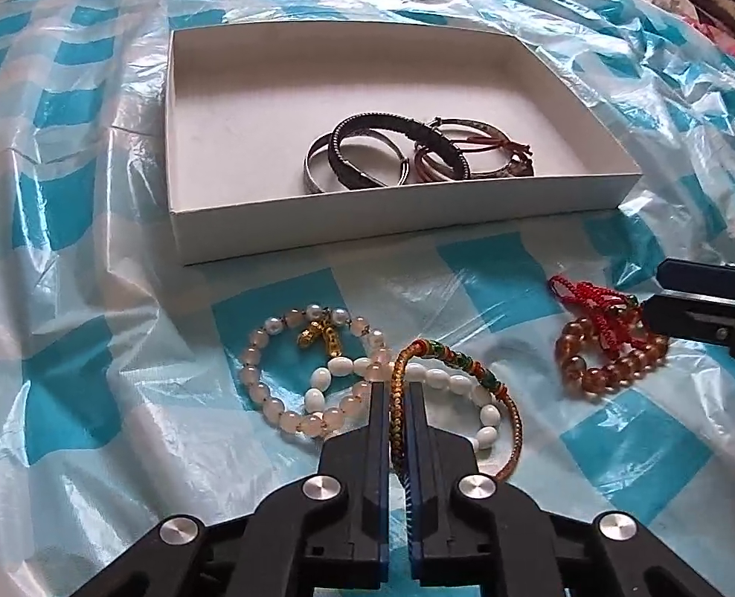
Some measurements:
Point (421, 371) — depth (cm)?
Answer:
18.4 cm
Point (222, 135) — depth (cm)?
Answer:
25.4 cm
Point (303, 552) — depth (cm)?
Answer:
6.8 cm
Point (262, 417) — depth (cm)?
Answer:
16.2 cm
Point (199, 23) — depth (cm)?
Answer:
34.6 cm
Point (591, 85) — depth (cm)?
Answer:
36.6 cm
